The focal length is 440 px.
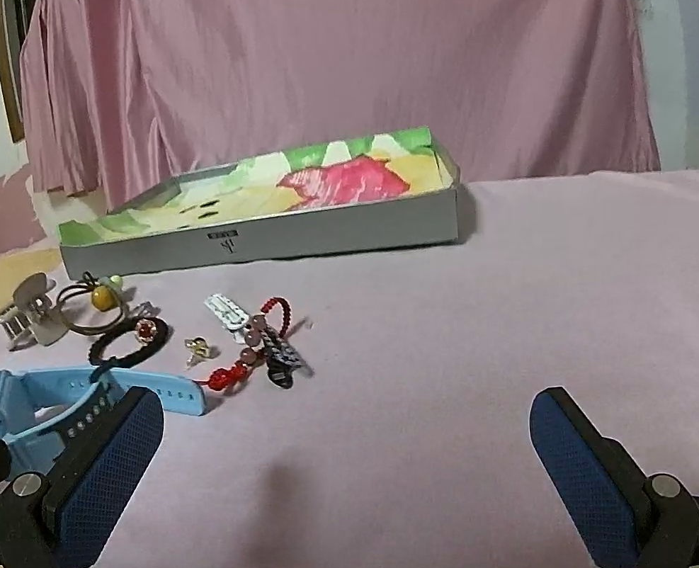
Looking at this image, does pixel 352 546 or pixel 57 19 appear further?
pixel 57 19

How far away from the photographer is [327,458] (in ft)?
0.498

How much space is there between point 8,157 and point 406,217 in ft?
6.798

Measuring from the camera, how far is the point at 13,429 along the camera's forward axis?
0.138 meters

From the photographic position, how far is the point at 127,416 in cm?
8.8

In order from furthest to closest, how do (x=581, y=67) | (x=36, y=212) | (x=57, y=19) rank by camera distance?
(x=36, y=212), (x=57, y=19), (x=581, y=67)

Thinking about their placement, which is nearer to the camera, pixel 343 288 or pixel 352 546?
pixel 352 546

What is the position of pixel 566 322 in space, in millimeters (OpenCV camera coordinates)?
(108, 20, 197)

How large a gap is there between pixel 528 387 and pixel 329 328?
108mm

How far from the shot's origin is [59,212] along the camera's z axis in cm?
156.2

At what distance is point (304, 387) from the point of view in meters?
0.190

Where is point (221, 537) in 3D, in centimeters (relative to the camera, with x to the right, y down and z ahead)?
(-4.2, 8.6, 12.4)

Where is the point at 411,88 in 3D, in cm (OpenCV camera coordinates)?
(16.2, -49.8, 102.9)

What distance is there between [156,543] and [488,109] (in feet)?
3.720

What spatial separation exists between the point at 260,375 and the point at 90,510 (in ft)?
0.449

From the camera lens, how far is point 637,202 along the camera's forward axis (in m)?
0.310

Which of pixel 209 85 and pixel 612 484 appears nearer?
pixel 612 484

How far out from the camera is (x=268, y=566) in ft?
0.372

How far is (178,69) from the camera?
1.012 m

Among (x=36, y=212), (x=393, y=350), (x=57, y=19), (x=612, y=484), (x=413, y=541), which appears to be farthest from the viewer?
(x=36, y=212)

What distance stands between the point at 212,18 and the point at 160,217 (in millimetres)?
820

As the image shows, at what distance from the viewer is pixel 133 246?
313 mm

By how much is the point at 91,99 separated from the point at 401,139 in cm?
102.8
